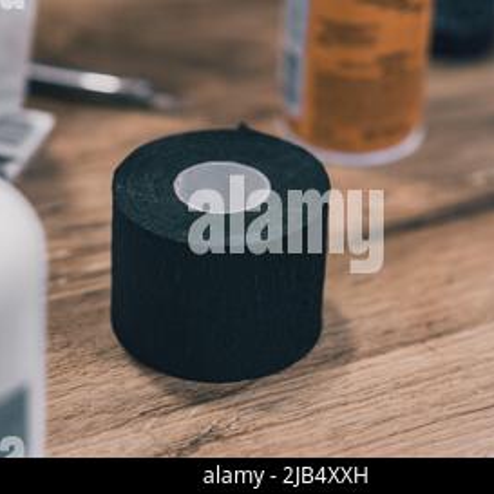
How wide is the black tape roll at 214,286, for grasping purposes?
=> 66 millimetres
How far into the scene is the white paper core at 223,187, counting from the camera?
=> 720 millimetres
